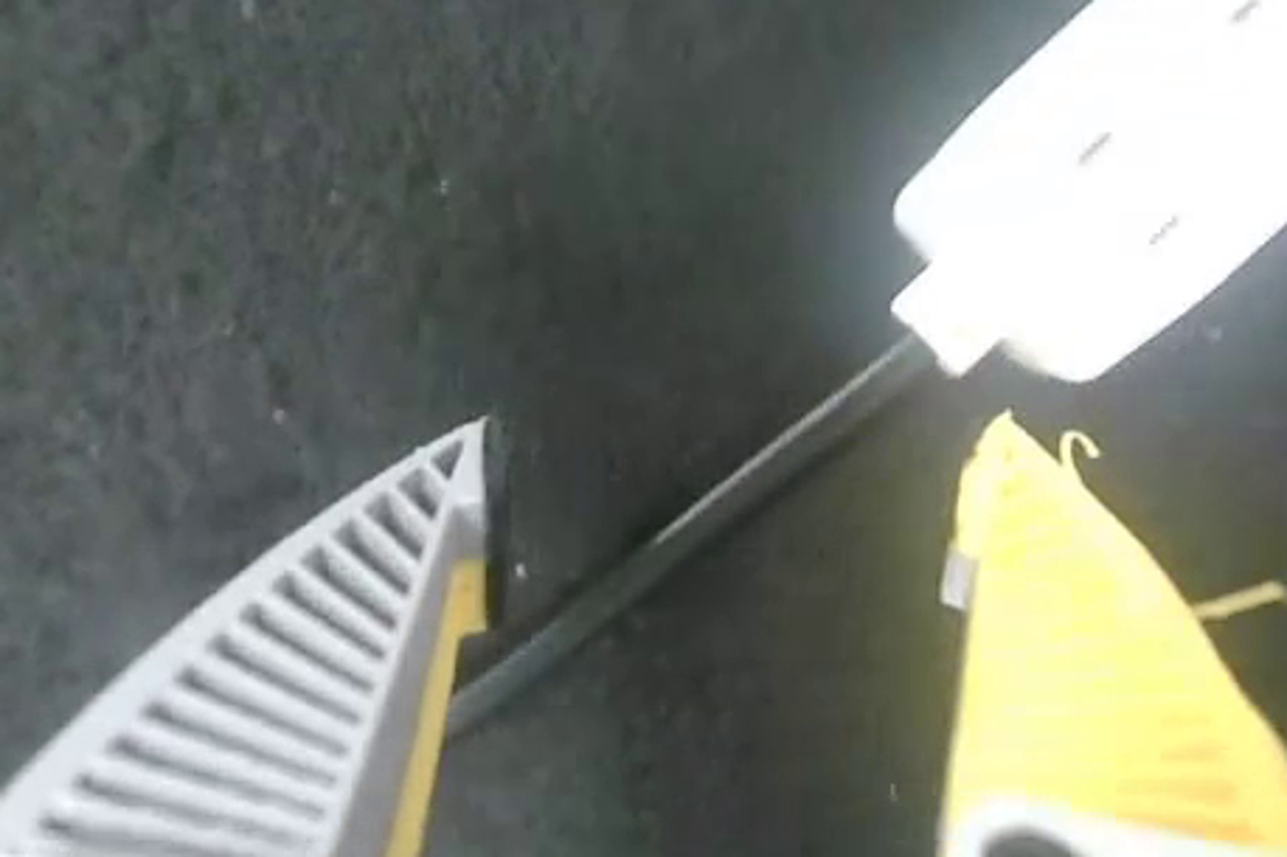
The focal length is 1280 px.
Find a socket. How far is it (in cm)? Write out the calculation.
Position in the image: (1161, 147)
Opposite edges: (1035, 53), (1233, 272)
Size in pixels = sqrt((1233 - 1035)^2 + (272 - 53)^2) = 295 px
True size ≈ 3.2 cm
Depth = focal length * true size / size in pixels = 1280 * 3.2 / 295 = 13.9 cm
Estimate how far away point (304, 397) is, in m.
0.144
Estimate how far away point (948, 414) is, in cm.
15.3
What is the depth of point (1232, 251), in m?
0.142
